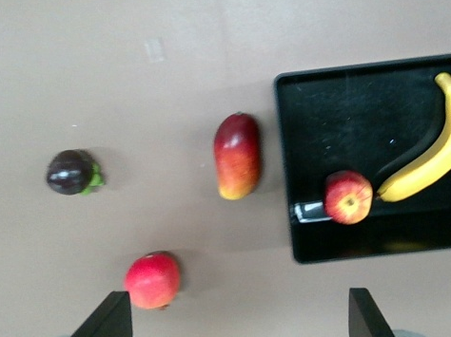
The side offset from the fingertips to the round red fruit at [151, 280] works out to 15.2 centimetres to the left.
Pointing the fingers straight at the dark purple fruit at [72, 173] calls for a shift of 24.9 centimetres to the left and 1.4 centimetres up.
The estimated depth of the round red fruit at [151, 280] from the camera is 52.3 centimetres.
The approach depth from the fingertips to the dark purple fruit at [72, 173] is about 32.9 centimetres.
The axial distance from the jaws to the box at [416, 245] is 30.6 centimetres.
